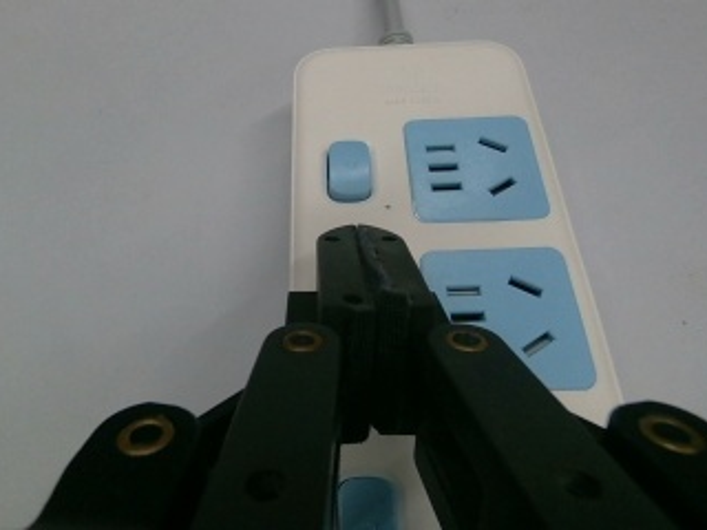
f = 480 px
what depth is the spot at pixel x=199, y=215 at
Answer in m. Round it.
0.16 m

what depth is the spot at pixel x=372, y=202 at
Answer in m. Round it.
0.12 m

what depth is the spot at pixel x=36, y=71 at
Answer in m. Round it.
0.19 m

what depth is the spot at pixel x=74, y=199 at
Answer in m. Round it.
0.16 m

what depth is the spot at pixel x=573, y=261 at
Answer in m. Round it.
0.12 m

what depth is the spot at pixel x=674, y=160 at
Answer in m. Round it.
0.17 m

